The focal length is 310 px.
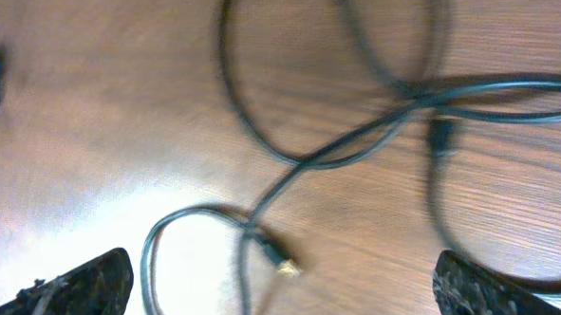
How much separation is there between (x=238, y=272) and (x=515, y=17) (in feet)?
0.794

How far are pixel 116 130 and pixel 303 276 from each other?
21.8 cm

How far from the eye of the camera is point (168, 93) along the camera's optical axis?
267mm

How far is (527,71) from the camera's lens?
16.4 cm

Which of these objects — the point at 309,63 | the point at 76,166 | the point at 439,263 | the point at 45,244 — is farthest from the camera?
the point at 45,244

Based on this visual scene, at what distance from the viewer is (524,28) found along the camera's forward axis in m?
0.165

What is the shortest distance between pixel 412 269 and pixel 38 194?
38.4 centimetres

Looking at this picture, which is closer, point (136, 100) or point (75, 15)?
point (136, 100)

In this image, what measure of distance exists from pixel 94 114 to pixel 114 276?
27.0 cm

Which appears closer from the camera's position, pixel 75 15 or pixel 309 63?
pixel 309 63

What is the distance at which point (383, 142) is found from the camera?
195 mm

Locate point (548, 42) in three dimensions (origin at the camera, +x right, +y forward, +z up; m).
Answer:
(0.142, 0.161, 0.061)

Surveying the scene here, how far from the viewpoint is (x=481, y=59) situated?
173 millimetres

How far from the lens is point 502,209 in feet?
0.552

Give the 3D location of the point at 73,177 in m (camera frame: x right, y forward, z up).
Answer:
(-0.213, 0.317, -0.021)

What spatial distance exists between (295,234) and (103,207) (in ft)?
0.653

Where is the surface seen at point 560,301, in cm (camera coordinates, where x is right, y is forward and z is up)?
(14.6, 15.8, -7.5)

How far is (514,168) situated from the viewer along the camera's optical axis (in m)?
0.166

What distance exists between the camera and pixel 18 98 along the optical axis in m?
0.358

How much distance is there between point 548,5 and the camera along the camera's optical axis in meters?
0.161

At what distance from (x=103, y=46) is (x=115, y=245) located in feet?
0.631

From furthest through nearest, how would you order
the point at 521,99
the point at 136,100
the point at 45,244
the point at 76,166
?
the point at 45,244
the point at 76,166
the point at 136,100
the point at 521,99

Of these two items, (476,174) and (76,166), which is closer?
(476,174)
